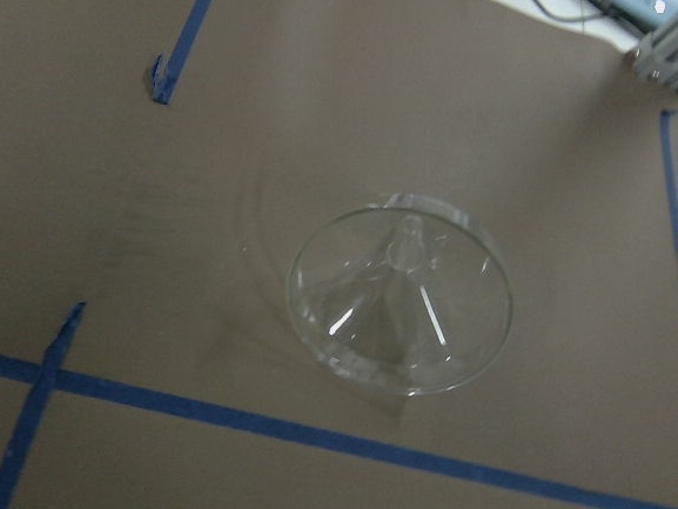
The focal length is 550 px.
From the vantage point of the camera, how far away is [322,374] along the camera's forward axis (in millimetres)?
301

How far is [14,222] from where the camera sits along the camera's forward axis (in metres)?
0.284

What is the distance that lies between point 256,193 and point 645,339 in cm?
28.0

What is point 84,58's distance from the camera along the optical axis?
13.18 inches

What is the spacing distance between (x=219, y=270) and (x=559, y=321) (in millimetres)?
222

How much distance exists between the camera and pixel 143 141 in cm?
32.4

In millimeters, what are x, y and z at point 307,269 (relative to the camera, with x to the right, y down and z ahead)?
(-19, 9, 322)

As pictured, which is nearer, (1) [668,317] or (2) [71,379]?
(2) [71,379]

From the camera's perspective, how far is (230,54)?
14.54 inches

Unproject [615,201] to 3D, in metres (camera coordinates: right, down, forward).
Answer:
(0.210, -0.040, 0.418)

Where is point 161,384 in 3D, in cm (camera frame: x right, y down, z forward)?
(-9.0, 6.6, 27.4)

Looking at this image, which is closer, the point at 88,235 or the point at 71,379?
the point at 71,379

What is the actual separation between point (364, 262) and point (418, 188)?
7.2 centimetres

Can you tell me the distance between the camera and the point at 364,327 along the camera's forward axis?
31.8cm

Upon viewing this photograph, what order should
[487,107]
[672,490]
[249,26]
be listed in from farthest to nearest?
[487,107], [249,26], [672,490]

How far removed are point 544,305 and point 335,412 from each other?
0.162 meters

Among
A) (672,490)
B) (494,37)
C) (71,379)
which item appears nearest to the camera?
(71,379)

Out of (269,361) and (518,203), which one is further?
(518,203)

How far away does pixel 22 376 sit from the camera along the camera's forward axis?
0.846 feet

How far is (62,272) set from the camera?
0.922 ft

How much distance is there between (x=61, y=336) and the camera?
10.60 inches

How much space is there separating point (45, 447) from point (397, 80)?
1.056ft

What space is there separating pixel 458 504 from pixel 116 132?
11.29 inches
